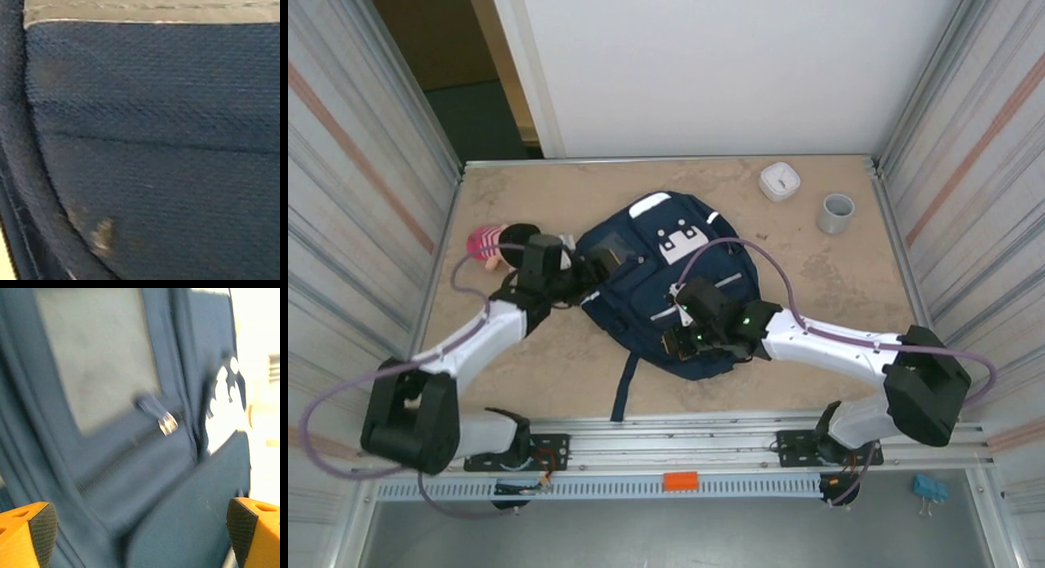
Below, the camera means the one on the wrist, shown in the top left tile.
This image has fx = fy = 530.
Question: Point (251, 265) — depth? Answer in cm. Roughly is fine.
Answer: ~7 cm

Question: What's the 3D distance point (251, 265) to the backpack seen at (265, 185)? Answer in cm. Roughly is fine.
Answer: ~1 cm

Question: How far does the camera sit from point (221, 88)? Answer in cm. Roughly is fine.
Answer: ~8 cm

Question: How much is the distance from point (221, 88) to point (163, 225)? Answer in cm. Roughly is fine.
Answer: ~2 cm

Question: Is the separation between the backpack seen at (265, 185) and the camera under 3 cm? Yes or no?
Answer: no

Question: What's the range from the camera to point (257, 77)? Answer in cm. Roughly is fine.
Answer: ~7 cm

Question: What depth does the camera see point (187, 184) at? Answer in cm. Roughly is fine.
Answer: ~8 cm

Question: What's the camera depth reading for point (249, 194)? Answer in cm. Roughly is fine.
Answer: ~7 cm

